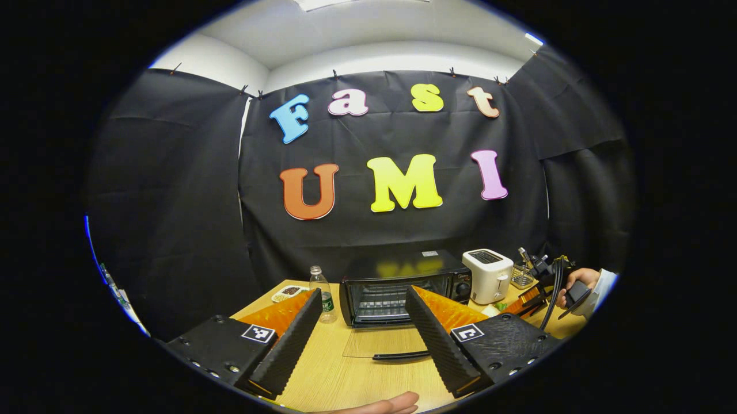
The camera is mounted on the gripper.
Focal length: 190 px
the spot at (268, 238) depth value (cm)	85.1
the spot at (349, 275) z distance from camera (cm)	41.7
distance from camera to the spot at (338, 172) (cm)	83.8
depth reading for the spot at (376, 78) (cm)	82.2
